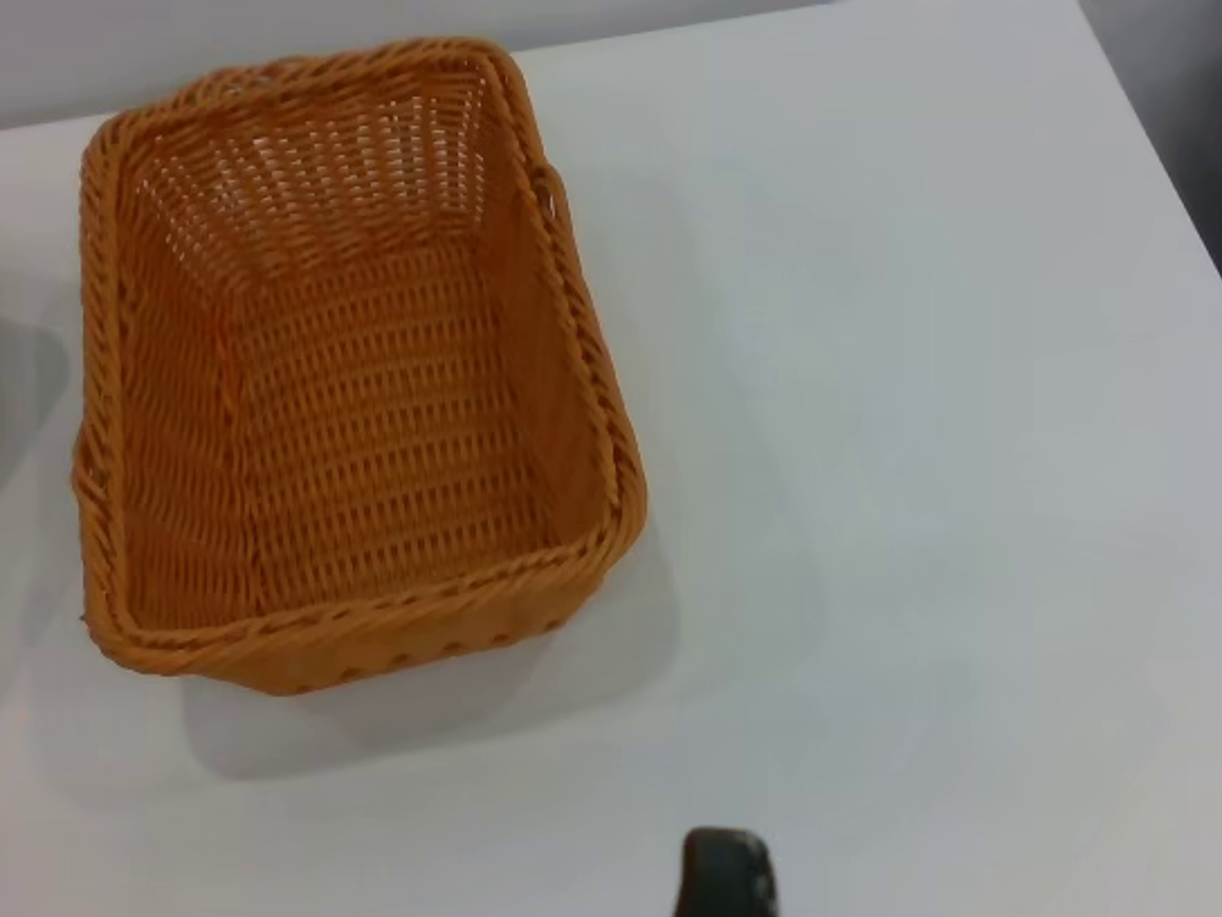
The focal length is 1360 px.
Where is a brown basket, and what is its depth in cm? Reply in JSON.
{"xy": [356, 466], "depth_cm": 59.5}
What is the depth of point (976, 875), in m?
0.478
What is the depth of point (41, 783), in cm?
53.0
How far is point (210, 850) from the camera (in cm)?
50.8
